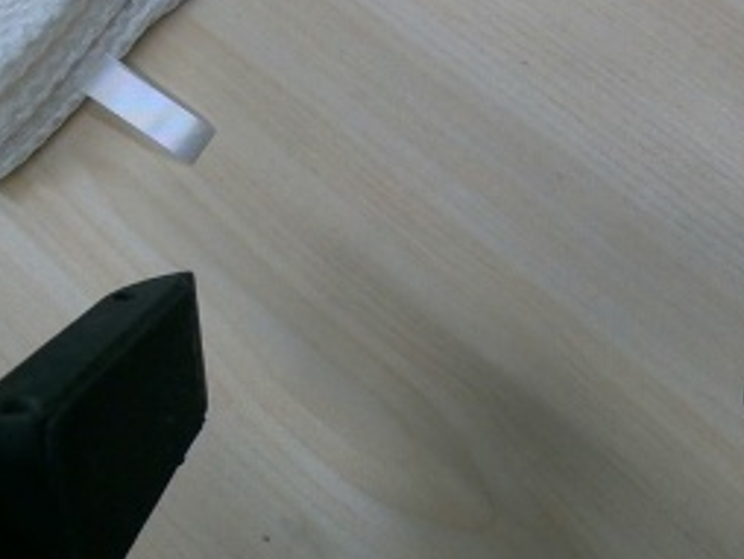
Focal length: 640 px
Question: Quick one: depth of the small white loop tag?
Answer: 15.2cm

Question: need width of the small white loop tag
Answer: 1.1cm

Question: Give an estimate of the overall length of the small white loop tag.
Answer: 3.1cm

